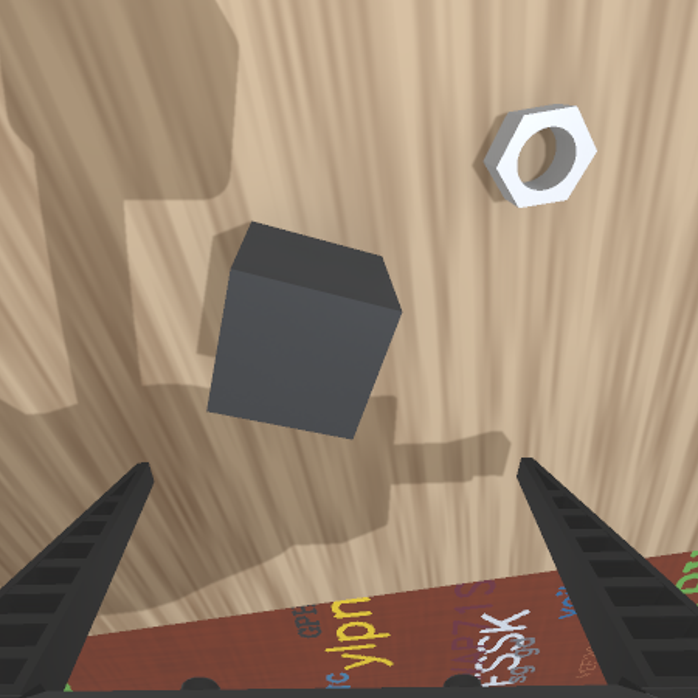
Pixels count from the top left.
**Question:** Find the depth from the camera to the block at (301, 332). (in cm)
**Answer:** Its depth is about 8 centimeters.

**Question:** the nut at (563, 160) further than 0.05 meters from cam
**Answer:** Yes

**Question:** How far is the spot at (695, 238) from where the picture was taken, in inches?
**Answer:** Around 4 inches.

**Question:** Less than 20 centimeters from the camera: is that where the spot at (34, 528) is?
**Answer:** Yes

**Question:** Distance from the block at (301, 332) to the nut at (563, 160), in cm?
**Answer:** Around 6 centimeters.

